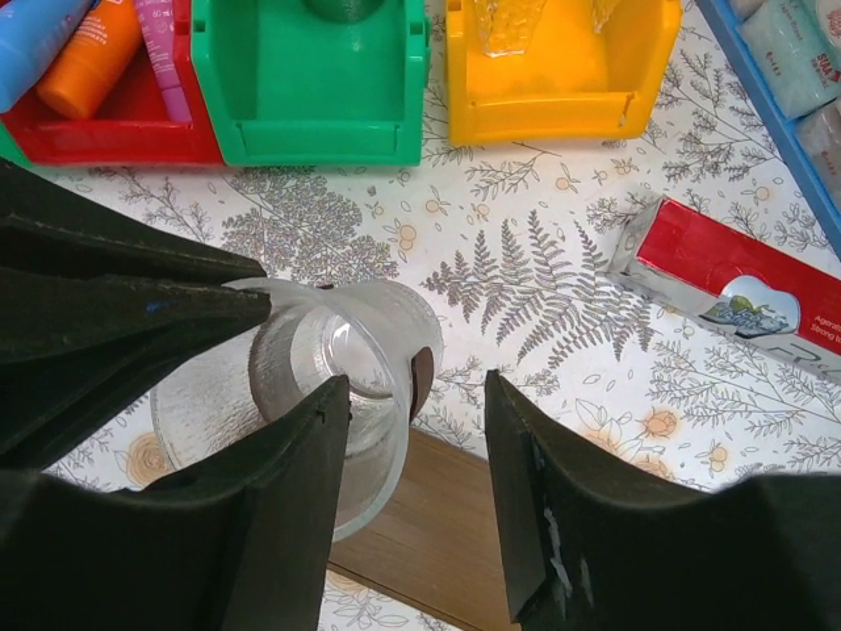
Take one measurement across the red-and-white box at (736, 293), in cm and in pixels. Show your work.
Physical span ~ 6.0 cm
Opposite edges: (719, 331), (761, 243)
Span in the image = sqrt((761 - 719)**2 + (331 - 243)**2) = 98 px
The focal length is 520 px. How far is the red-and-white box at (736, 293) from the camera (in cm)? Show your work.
Distance from the camera = focal length * physical span / span in the image = 520 * 6.0 / 98 = 31.8 cm
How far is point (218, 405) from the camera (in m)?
0.172
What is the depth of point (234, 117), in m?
0.297
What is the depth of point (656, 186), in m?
0.343
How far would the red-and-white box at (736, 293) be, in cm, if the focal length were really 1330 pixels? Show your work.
Distance from the camera = focal length * physical span / span in the image = 1330 * 6.0 / 98 = 81.4 cm
